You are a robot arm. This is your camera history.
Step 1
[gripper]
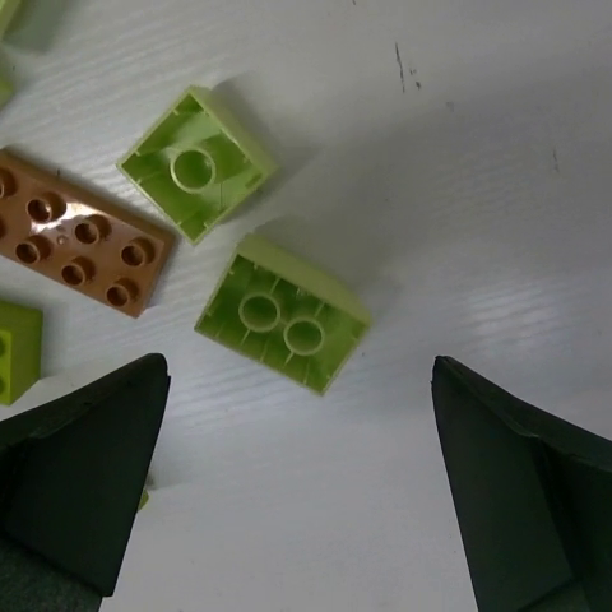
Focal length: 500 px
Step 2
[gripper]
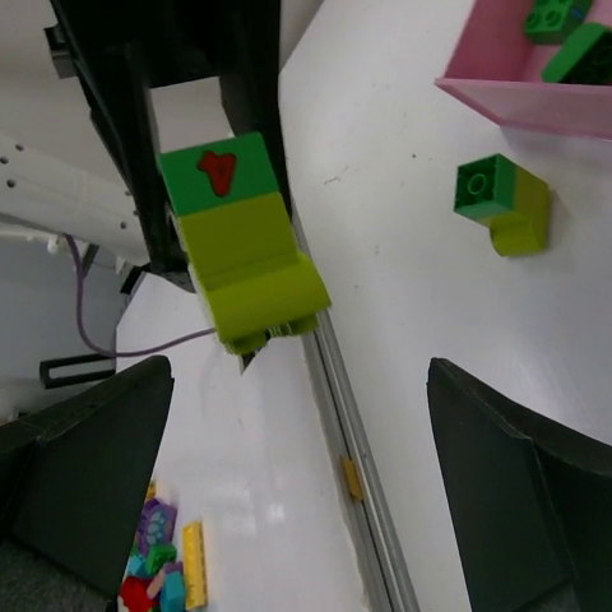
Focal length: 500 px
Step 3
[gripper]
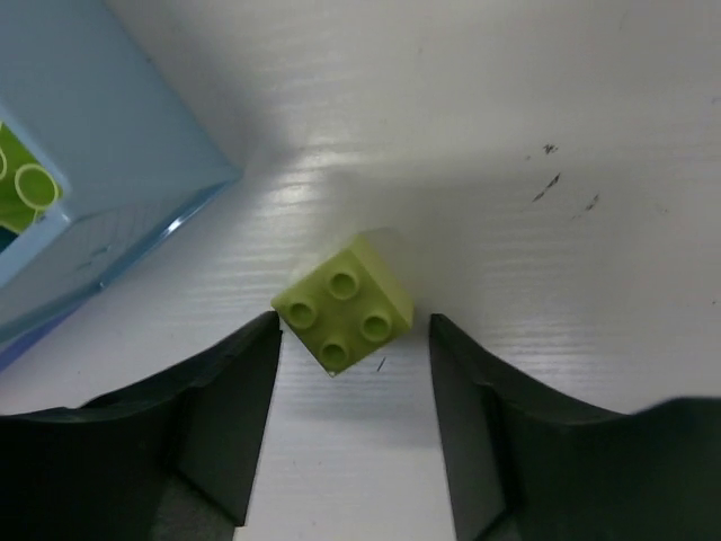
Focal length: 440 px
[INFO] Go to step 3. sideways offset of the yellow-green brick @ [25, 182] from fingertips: Left: 92mm
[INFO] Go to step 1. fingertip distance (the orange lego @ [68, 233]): 87mm
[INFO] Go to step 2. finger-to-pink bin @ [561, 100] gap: 228mm
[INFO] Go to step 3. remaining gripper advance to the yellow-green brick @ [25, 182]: 16mm
